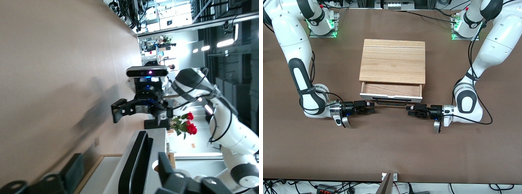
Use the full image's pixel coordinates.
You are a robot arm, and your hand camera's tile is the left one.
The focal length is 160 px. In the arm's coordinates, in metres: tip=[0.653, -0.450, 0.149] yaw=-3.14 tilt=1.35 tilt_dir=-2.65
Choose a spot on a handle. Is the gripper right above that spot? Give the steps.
Handle: pixel (135, 165)
Going straight down, the gripper lands at: (7, 160)
Error right in the picture ≈ 0.060 m
Error up in the picture ≈ -0.009 m
Picture right, in the arm's axes = (cos(yaw), sin(yaw)) = (cos(-3.14), sin(-3.14)) = (-1.000, -0.002)
Picture up, in the arm's axes = (-sin(yaw), cos(yaw)) = (0.002, -1.000)
Move = error right × picture right + error up × picture up = 0.060 × (-1.000, -0.002) + (-0.009) × (0.002, -1.000) = (-0.060, 0.009) m
Target = tip + move = (0.653, -0.450) + (-0.060, 0.009) = (0.593, -0.441) m
Length of the move = √((-0.060)² + 0.009²) = 0.061 m
Lined up (within 0.02 m)? 0.061 ≥ 0.02, so no
